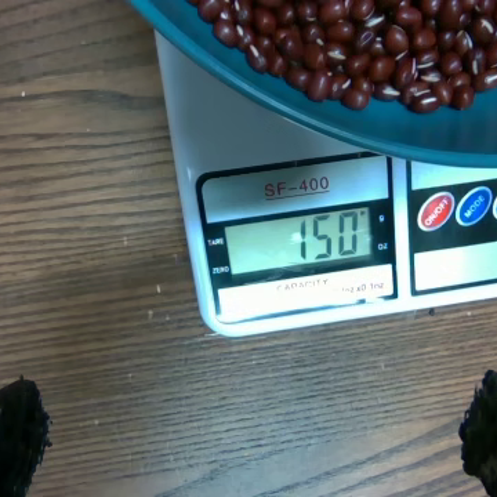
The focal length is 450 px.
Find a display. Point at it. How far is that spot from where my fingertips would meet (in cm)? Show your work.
Where the fingertips would meet: pixel (260, 409), depth: about 9.5 cm
Display: pixel (326, 236), depth: about 16.2 cm
Ahead = object depth - fingertip depth = 16.2 - 9.5 = 6.7 cm
Right of the fingertips: about 2.3 cm
Down from the fingertips: about -3.9 cm
Straight-line distance = sqrt(ahead^2 + right^2 + down^2) = sqrt(6.7^2 + 2.3^2 + (-3.9)^2) = 8.1 cm
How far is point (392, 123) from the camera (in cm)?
12.1
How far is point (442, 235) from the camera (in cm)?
16.5
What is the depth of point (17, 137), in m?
0.166
